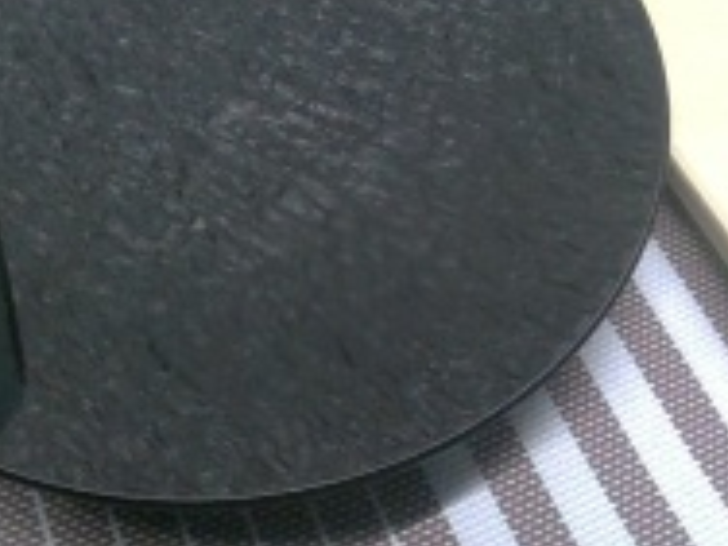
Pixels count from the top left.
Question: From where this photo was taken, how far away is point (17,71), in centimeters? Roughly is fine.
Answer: Around 21 centimeters

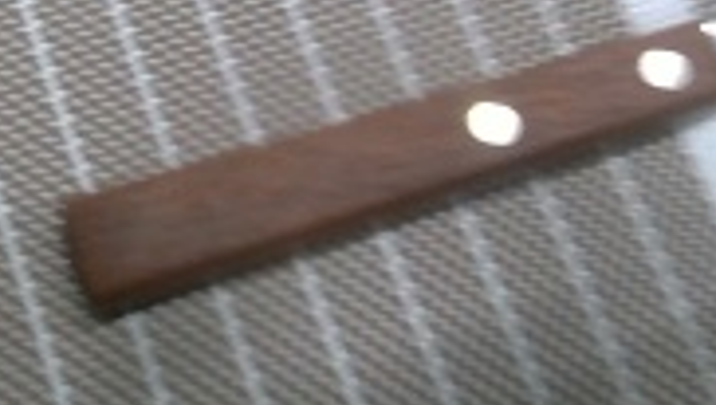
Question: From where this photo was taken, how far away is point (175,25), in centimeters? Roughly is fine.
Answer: Around 13 centimeters

